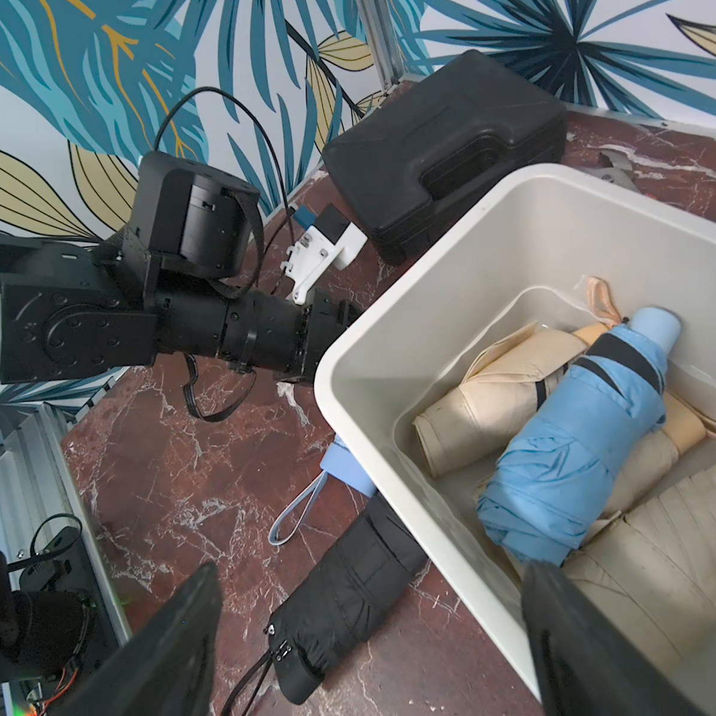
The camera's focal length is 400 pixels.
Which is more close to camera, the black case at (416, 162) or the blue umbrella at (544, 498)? blue umbrella
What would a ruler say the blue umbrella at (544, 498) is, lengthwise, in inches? 6.6
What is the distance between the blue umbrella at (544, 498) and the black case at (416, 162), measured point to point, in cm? 34.7
